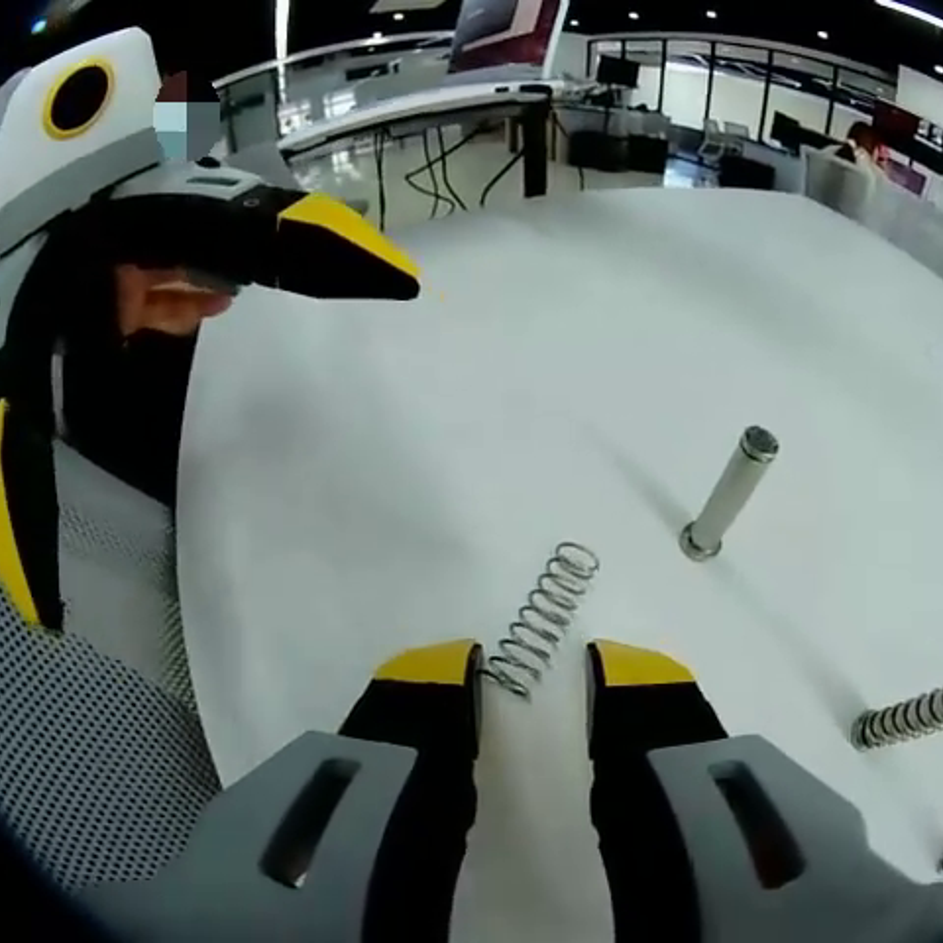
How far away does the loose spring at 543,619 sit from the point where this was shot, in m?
Approximately 0.13 m
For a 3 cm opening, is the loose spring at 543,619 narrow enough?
Yes
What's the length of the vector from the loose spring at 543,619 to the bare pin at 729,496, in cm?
Approximately 7 cm
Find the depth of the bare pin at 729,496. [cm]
Approximately 11 cm
